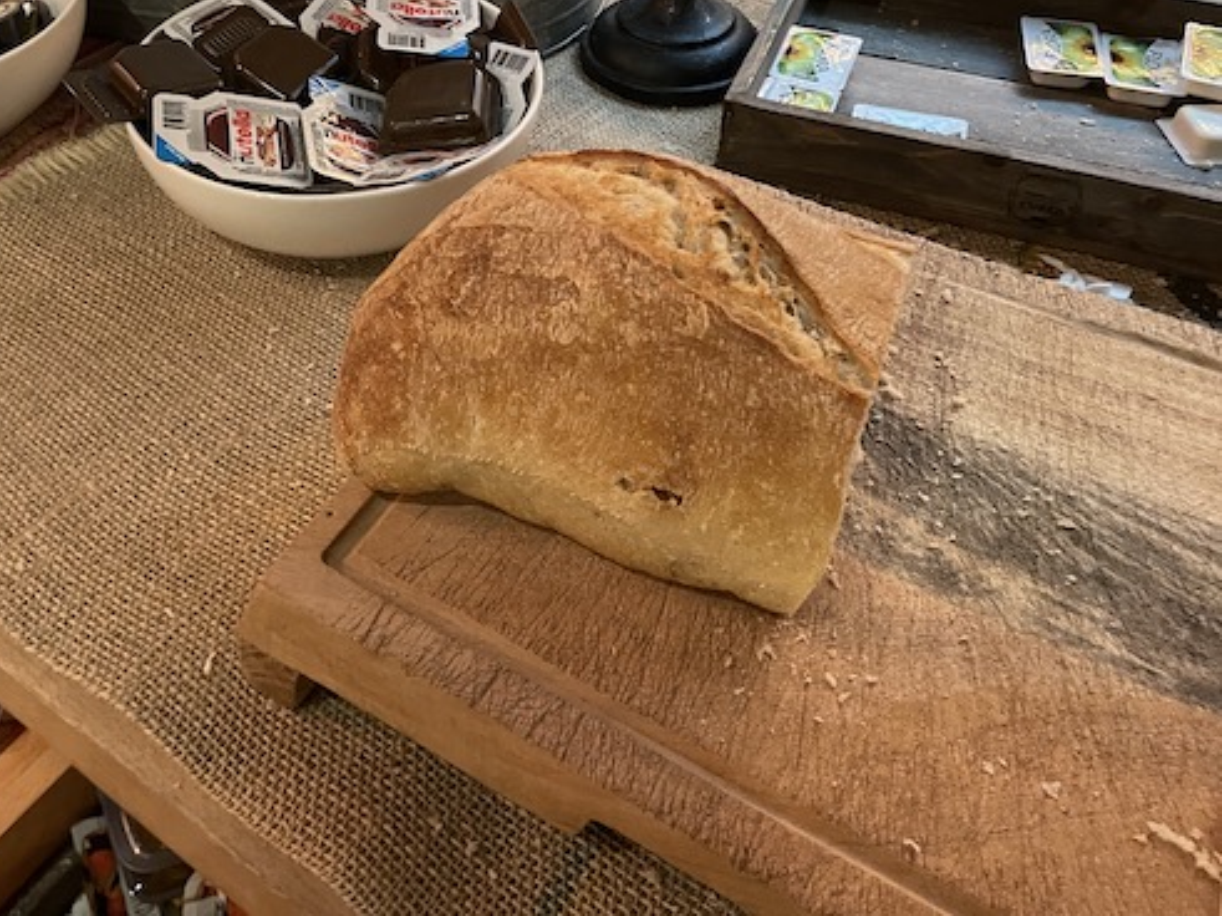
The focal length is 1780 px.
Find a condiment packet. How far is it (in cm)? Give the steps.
Location: (359, 140)
Edge pixels: (302, 113), (444, 172)
Size in pixels = sqrt((444 - 302)^2 + (172 - 113)^2) = 154 px
Physical size ≈ 7.3 cm
Distance from the camera = focal length * physical size / size in pixels = 1780 * 7.3 / 154 = 84.4 cm
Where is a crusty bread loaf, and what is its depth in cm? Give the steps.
Location: (628, 367)
Edge pixels: (349, 332), (872, 392)
Size in pixels = sqrt((872 - 349)^2 + (392 - 332)^2) = 526 px
Physical size ≈ 19.5 cm
Distance from the camera = focal length * physical size / size in pixels = 1780 * 19.5 / 526 = 66.0 cm
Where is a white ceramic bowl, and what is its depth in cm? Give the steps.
Location: (342, 207)
Edge pixels: (187, 212), (526, 148)
Size in pixels = sqrt((526 - 187)^2 + (212 - 148)^2) = 345 px
Physical size ≈ 16.2 cm
Distance from the camera = focal length * physical size / size in pixels = 1780 * 16.2 / 345 = 83.6 cm
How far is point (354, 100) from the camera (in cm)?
86.5
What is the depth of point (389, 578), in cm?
66.6
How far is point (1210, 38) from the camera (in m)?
0.88
